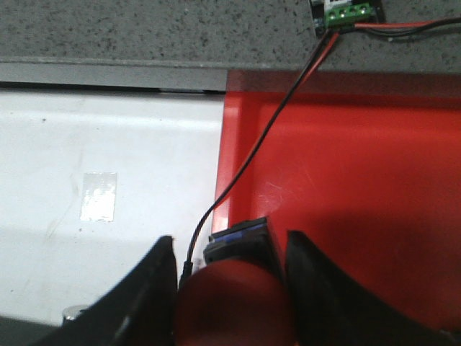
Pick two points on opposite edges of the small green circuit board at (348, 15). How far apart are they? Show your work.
True size: about 2.4 cm
Edge pixels: (325, 18), (373, 12)
Size in pixels = sqrt((373 - 325)^2 + (18 - 12)^2) = 48 px
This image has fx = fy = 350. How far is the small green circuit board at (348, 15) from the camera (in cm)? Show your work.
Distance from the camera = focal length * true size / size in pixels = 350 * 2.4 / 48 = 17.5 cm
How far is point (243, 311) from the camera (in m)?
0.099
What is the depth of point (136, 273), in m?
0.088
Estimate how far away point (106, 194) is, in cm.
29.9
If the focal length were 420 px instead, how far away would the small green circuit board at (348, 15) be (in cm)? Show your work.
Distance from the camera = focal length * true size / size in pixels = 420 * 2.4 / 48 = 21.0 cm
